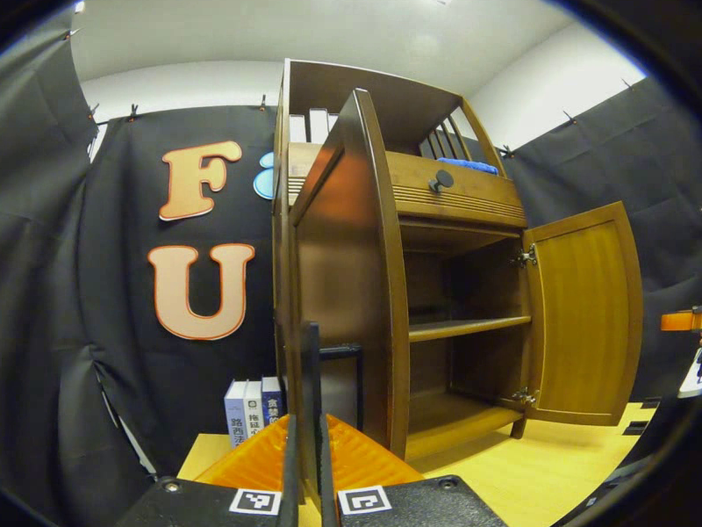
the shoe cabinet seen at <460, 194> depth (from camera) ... 55.8 cm
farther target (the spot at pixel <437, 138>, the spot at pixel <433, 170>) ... the spot at pixel <437, 138>
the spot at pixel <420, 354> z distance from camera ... 89.2 cm
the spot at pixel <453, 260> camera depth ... 89.6 cm
